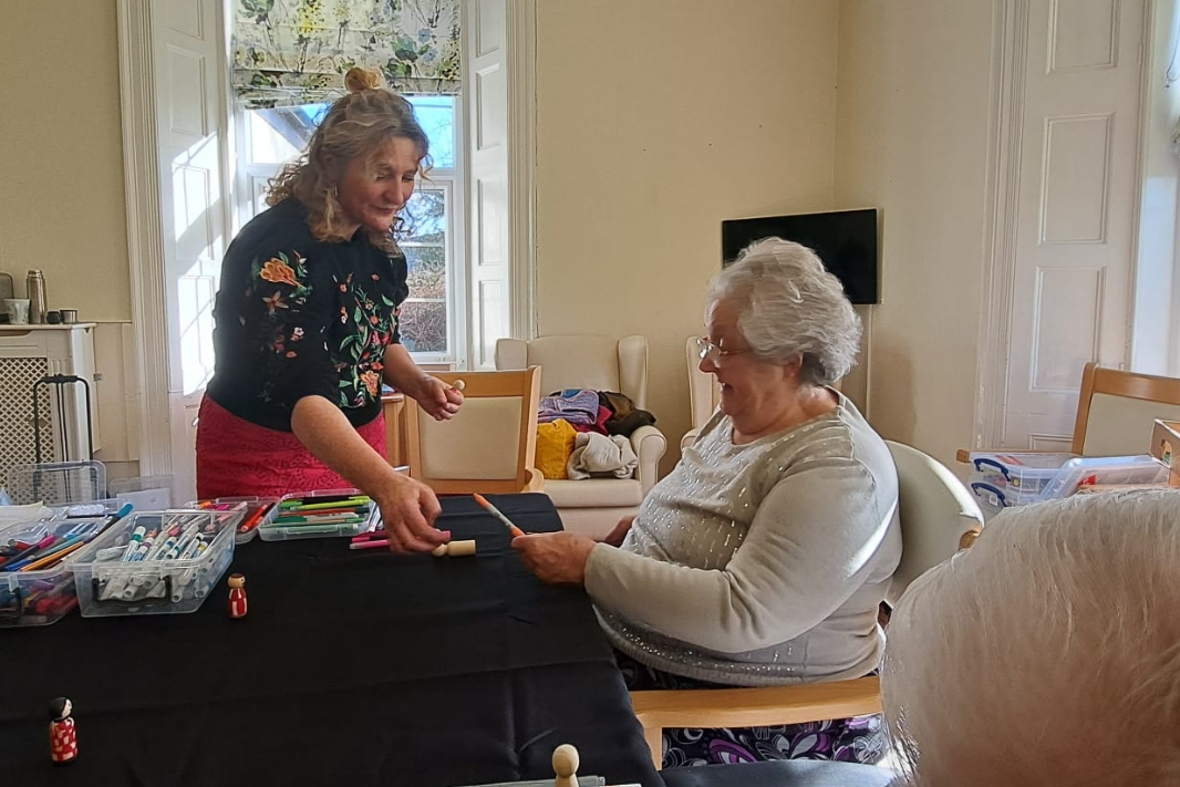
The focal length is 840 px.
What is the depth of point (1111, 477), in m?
2.133
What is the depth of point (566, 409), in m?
3.703
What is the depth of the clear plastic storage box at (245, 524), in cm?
145.7
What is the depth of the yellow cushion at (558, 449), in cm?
340.4
